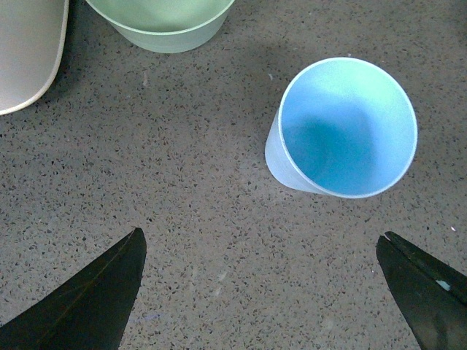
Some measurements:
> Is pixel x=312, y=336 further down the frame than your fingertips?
yes
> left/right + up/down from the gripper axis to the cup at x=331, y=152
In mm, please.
right 69 millimeters, down 28 millimeters
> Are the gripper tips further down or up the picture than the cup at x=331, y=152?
down
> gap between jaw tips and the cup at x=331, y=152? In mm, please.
151 millimeters
